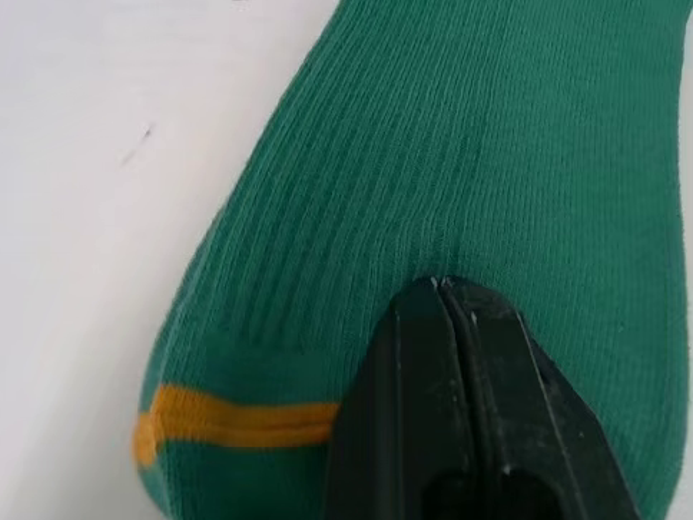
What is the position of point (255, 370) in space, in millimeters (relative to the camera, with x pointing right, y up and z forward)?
(-13, -16, 85)

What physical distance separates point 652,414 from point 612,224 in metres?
0.034

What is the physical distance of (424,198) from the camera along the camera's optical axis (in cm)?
10.0

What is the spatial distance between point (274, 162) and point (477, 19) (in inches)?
2.00

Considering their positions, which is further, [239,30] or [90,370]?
[239,30]

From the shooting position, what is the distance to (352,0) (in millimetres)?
113

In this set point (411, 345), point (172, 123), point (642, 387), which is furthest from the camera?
point (172, 123)

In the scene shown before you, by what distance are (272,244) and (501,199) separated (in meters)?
0.042

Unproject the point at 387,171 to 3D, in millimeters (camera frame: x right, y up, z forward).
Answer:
(7, 16, 101)

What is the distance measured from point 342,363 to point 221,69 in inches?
2.93

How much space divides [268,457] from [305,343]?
0.017 meters

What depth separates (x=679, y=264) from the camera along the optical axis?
0.102 metres

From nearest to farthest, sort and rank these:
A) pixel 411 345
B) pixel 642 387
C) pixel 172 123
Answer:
pixel 411 345 → pixel 642 387 → pixel 172 123

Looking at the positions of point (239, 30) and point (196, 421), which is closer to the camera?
point (196, 421)

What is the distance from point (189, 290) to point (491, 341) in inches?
1.92

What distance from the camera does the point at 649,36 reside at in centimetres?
11.8

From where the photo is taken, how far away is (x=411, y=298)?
3.25 inches

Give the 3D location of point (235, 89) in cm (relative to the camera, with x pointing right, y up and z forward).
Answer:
(-2.3, 3.6, 11.9)

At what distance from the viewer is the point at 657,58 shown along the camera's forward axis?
117mm

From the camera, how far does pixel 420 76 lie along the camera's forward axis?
4.17 inches

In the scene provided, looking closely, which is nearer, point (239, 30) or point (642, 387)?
point (642, 387)

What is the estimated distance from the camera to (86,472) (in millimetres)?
85

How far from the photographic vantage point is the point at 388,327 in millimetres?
76
